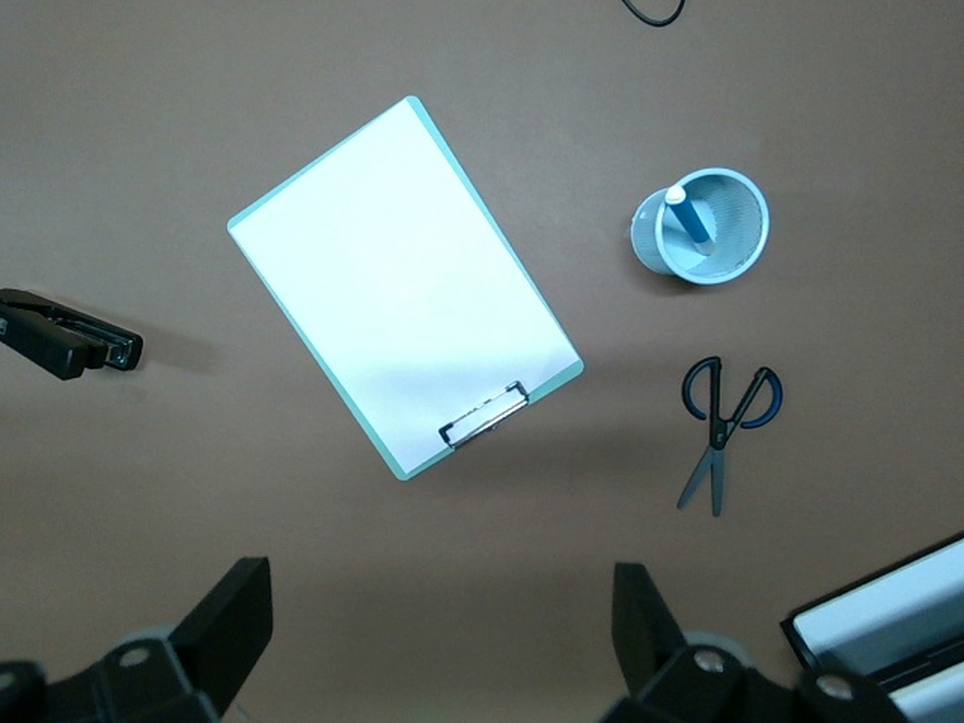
The left/right displacement of the white clipboard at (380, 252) relative to the tool tip is 8.7 cm to the left.
The hand-frame displacement from the fingertips to the blue marker is 15.9 cm to the right, 14.9 cm up and 29.2 cm forward.
The fingertips would draw level with the white clipboard after a forward move of 41.6 cm.
Viewed through the wrist-mounted camera, the white clipboard is displaced vertically from the gripper's boresight by 12.0 cm up.
